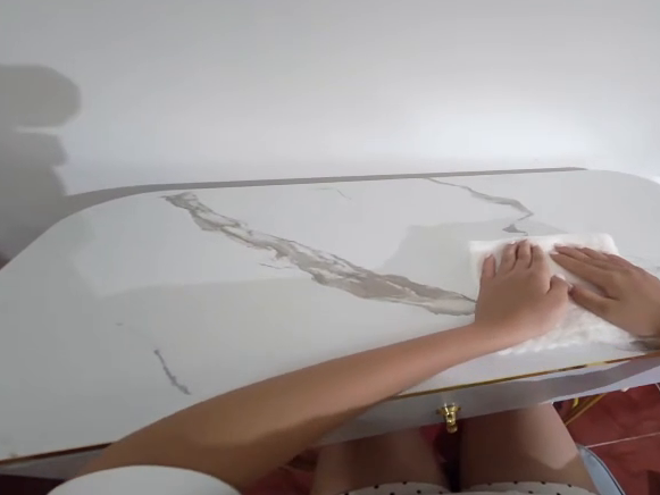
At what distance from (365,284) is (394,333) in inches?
3.24

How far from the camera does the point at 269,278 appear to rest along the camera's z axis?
0.43 m

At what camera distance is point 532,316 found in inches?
10.04

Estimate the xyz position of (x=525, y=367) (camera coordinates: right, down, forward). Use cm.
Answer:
(16.0, 13.9, 27.7)

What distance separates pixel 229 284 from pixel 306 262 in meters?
0.08

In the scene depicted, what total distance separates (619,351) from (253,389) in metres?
0.28

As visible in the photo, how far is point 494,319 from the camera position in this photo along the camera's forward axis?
265 mm

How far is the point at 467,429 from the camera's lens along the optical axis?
20.77 inches

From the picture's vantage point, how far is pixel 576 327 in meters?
0.27

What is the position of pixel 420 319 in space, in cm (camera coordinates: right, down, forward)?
(8.1, 9.0, 34.0)

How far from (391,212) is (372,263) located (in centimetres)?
12.2

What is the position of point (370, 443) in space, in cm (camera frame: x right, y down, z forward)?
(5.0, 33.3, 48.1)

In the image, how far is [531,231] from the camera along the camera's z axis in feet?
1.36

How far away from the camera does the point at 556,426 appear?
0.45 metres

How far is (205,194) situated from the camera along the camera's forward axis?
2.045 feet

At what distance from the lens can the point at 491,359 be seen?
283 mm

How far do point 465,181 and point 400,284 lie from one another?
27.6 cm

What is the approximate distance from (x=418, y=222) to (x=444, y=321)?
199 mm
